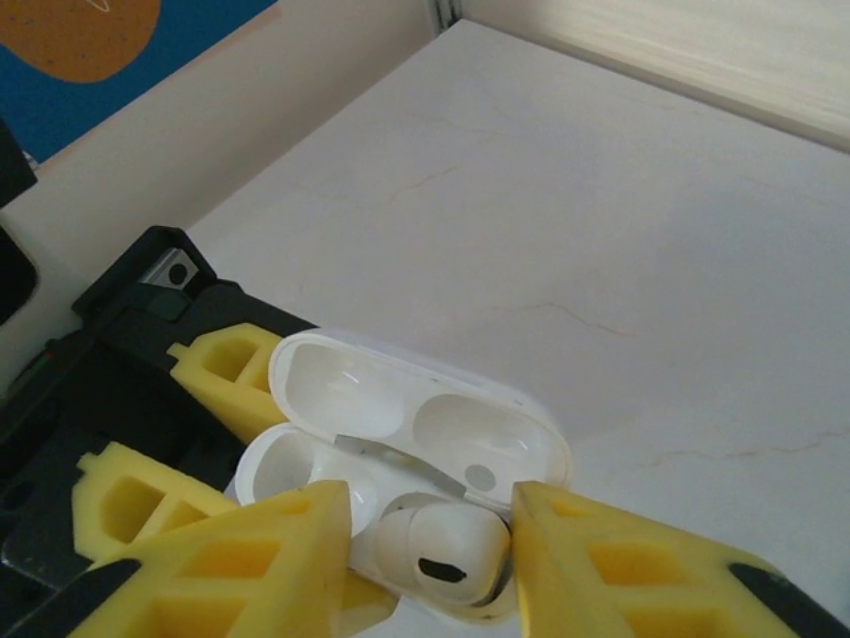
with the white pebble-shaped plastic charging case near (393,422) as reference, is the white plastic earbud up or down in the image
down
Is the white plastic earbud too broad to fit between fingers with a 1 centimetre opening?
yes
